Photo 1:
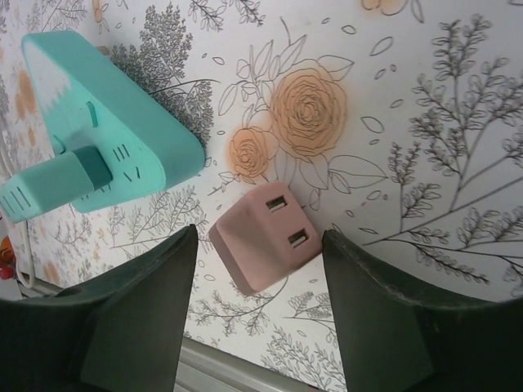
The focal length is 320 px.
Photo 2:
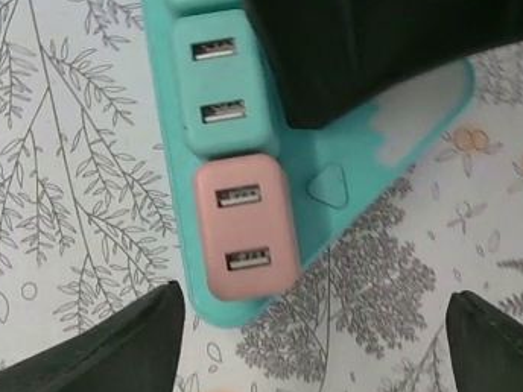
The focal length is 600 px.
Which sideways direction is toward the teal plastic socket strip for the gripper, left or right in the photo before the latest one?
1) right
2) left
2
